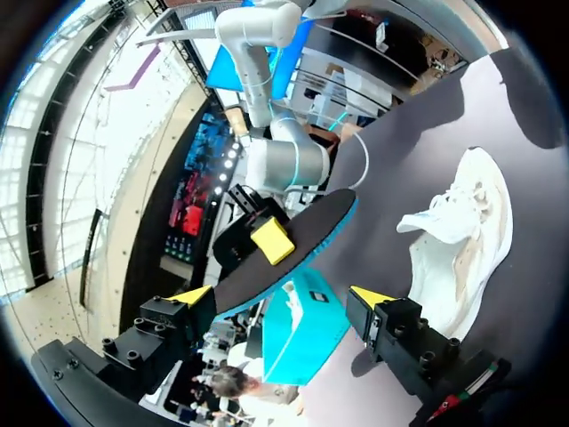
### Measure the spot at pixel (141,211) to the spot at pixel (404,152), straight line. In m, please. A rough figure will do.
5.9 m

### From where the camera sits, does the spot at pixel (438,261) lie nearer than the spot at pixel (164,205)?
Yes

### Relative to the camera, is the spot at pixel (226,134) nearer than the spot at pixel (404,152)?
No

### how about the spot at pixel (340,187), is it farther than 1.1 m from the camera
No

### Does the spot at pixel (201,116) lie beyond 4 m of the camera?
Yes

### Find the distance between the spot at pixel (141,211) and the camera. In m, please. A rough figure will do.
4.4 m

